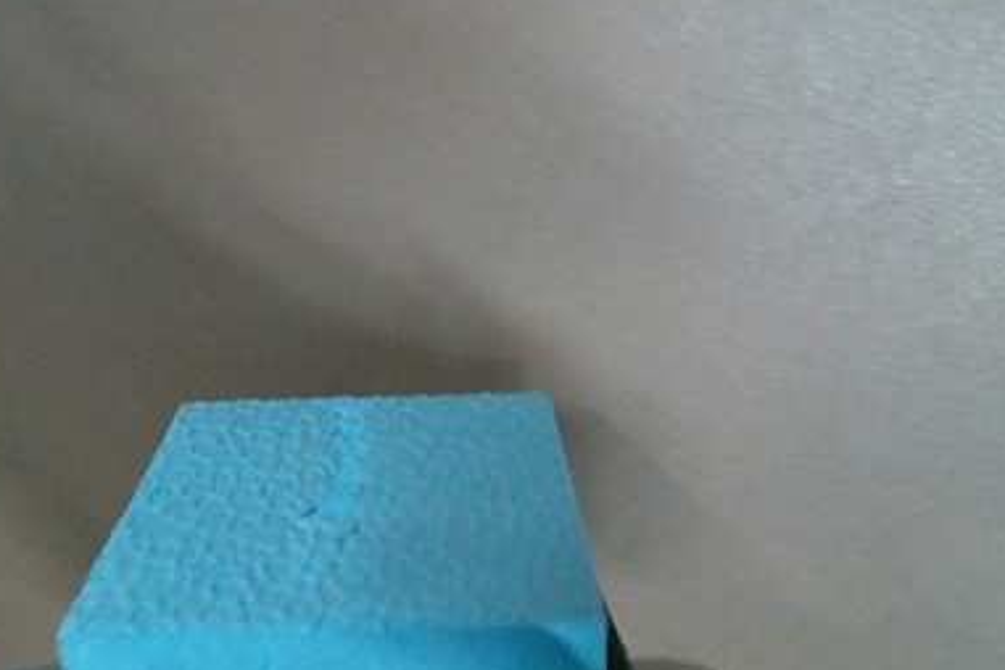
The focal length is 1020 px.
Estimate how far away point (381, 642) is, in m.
0.104
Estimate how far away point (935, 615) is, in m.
0.177
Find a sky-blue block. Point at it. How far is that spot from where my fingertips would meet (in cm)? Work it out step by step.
Where the fingertips would meet: pixel (366, 597), depth ≈ 16.4 cm
Sky-blue block: pixel (331, 642), depth ≈ 10.4 cm
Ahead = object depth − fingertip depth = 10.4 − 16.4 = -6.0 cm
Right of the fingertips ≈ 0.0 cm
Down from the fingertips ≈ -1.7 cm
Distance = √(ahead² + right² + down²) = √((-6.0)² + 0.0² + (-1.7)²) = 6.2 cm
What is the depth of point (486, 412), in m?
0.152
